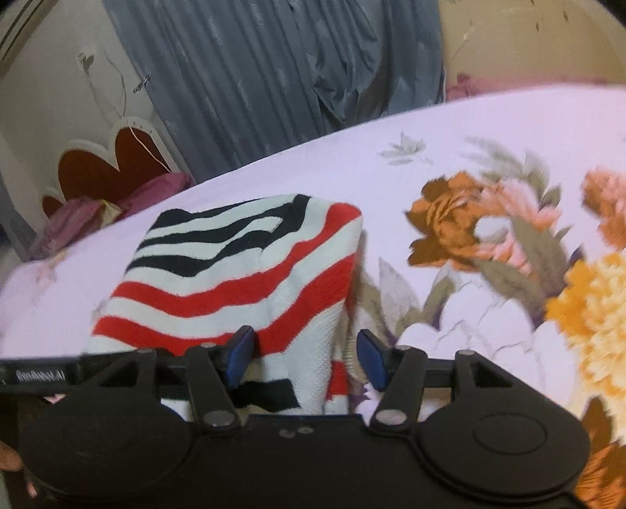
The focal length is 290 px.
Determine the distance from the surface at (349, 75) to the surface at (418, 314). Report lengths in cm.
125.5 cm
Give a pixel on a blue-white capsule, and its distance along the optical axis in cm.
Blue-white capsule not visible
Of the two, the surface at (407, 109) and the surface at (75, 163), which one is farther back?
The surface at (75, 163)
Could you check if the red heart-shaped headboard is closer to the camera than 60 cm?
No
